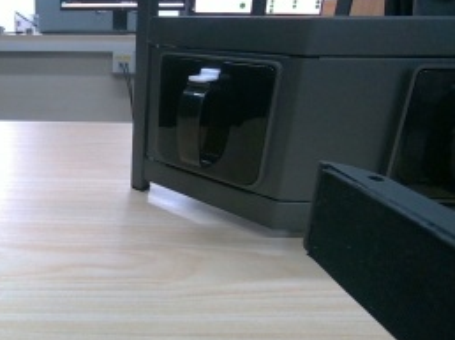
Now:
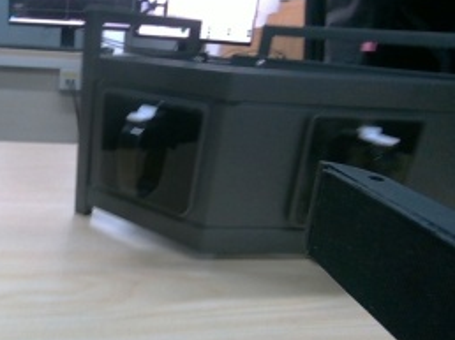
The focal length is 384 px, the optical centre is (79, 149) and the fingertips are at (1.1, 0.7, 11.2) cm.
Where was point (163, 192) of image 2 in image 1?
[228, 162]
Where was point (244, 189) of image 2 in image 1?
[321, 157]
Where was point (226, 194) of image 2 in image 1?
[300, 163]
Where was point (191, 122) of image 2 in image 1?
[261, 83]
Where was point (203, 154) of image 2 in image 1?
[276, 117]
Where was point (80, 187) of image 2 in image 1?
[136, 162]
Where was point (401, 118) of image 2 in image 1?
out of view
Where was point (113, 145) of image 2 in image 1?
[172, 113]
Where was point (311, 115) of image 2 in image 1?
[412, 67]
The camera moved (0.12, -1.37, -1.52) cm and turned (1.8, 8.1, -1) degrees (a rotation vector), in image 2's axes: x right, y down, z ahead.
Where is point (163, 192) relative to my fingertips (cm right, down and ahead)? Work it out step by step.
Match in image 1: (228, 162)
Lens distortion: small
Without the rotation = (228, 162) rotated by (-1.8, -8.1, 1) degrees = (168, 175)
Shift in y = 175 − 192 = -17 px
Pixels from centre = 175 − 149 = 26 px
Depth = (focal length × move down − pixels from centre × move ahead) ÷ shift = (384 × (-1.37) − 26 × (-1.52)) ÷ (-17) = (-526.08 − (-39.52)) ÷ (-17) = -486.56 ÷ (-17) = 28.6 cm
Right of the camera = (x − centre x) × depth ÷ focal length = (163 − 79) × 28.6 ÷ 384 = 6.3 cm
Down from the camera = (y − centre y) × depth ÷ focal length = (192 − 149) × 28.6 ÷ 384 = 3.2 cm
From the fingertips = (right, down, depth) − fingertips = (6.3, 3.2, 28.6) − (1.1, 0.7, 11.2) = (5.2, 2.5, 17.4) cm
Between the fingers? no
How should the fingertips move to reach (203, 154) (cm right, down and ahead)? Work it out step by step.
Match in image 1: (276, 117)
Lens distortion: small
Without the rotation = (276, 117) rotated by (-1.8, -8.1, 1) degrees = (212, 133)
Shift in y = 133 − 154 = -21 px
Pixels from centre = 133 − 149 = -16 px
Depth = (focal length × move down − pixels from centre × move ahead) ÷ shift = (384 × (-1.37) − (-16) × (-1.52)) ÷ (-21) = (-526.08 − 24.32) ÷ (-21) = -550.4 ÷ (-21) = 26.2 cm
Right of the camera = (x − centre x) × depth ÷ focal length = (203 − 79) × 26.2 ÷ 384 = 8.5 cm
Down from the camera = (y − centre y) × depth ÷ focal length = (154 − 149) × 26.2 ÷ 384 = 0.3 cm
From the fingertips = (right, down, depth) − fingertips = (8.5, 0.3, 26.2) − (1.1, 0.7, 11.2) = (7.4, -0.4, 15.0) cm
Between the fingers? no
